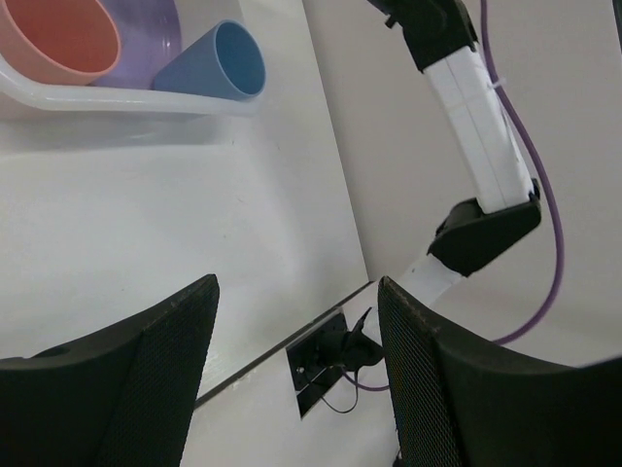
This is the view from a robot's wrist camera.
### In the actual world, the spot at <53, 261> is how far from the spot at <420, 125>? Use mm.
718 millimeters

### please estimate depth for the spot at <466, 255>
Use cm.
45.6 centimeters

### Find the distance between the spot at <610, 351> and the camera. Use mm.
710 millimeters

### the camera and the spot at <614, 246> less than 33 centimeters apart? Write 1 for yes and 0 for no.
0

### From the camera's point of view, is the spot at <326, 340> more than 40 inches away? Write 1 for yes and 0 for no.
0

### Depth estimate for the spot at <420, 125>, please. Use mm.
826 millimeters

